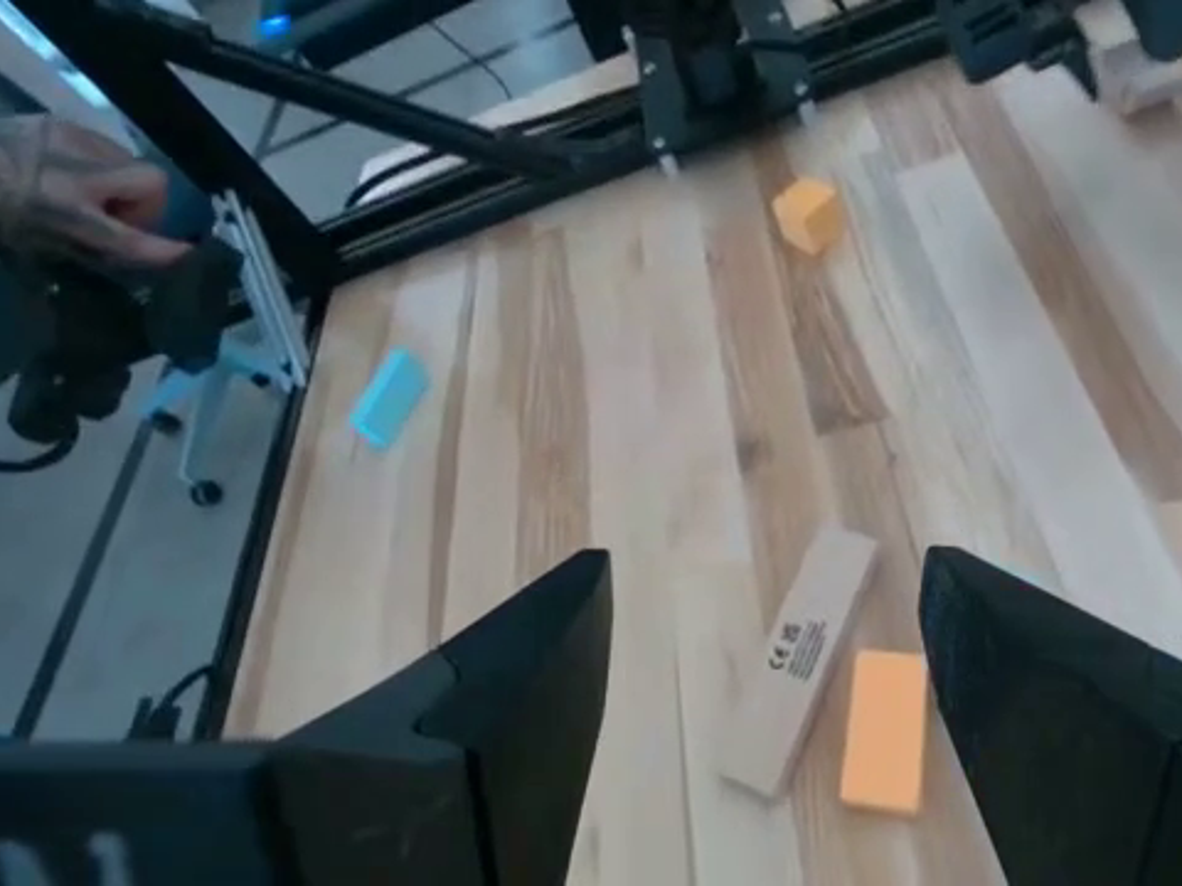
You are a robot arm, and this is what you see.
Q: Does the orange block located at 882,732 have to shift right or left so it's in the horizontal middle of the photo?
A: left
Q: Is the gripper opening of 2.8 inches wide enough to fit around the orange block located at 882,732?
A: yep
